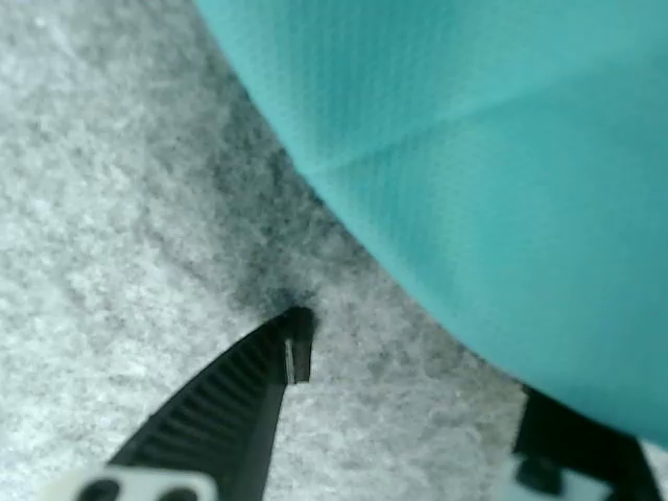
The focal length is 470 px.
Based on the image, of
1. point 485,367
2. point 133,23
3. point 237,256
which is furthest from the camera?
point 485,367

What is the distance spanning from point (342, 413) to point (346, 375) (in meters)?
0.02

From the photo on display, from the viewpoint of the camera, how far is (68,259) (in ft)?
0.32

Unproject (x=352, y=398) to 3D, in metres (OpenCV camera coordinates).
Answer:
(0.006, 0.040, 0.130)

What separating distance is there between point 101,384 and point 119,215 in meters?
0.05

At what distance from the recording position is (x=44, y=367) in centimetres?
11.8

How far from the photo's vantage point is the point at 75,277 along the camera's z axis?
10.0 cm

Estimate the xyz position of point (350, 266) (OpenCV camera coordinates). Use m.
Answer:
(0.004, 0.003, 0.102)

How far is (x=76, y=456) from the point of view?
14.3cm

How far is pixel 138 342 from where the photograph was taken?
0.11 meters

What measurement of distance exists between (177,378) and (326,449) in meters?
0.05

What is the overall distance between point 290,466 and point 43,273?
9.4 centimetres

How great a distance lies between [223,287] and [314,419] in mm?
54

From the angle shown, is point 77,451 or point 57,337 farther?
point 77,451

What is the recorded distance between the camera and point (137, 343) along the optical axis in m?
0.11

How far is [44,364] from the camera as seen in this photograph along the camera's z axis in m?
0.12

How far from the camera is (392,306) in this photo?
109 mm

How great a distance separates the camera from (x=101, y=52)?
0.07 meters

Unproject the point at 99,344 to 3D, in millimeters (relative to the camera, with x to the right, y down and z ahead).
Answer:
(-56, 22, 113)

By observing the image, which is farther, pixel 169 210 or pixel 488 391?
pixel 488 391

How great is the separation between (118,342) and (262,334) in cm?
3.7

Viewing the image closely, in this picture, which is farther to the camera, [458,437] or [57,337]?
[458,437]

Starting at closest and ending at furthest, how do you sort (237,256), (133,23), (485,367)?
(133,23) → (237,256) → (485,367)
